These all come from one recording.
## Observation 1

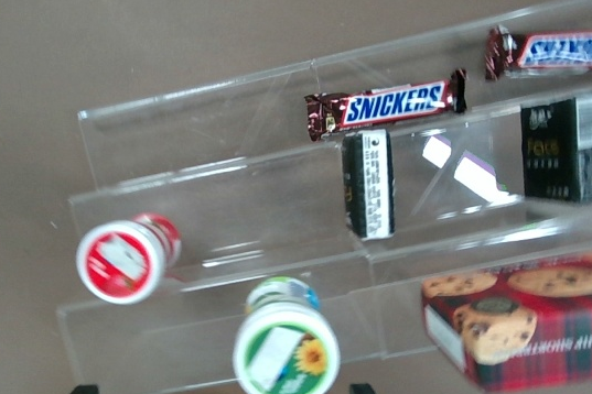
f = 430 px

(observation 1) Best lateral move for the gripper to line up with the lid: left.
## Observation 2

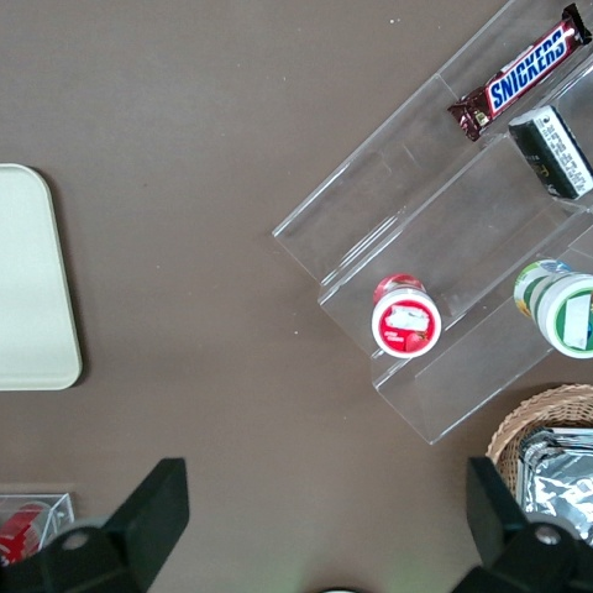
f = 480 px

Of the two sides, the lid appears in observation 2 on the right.
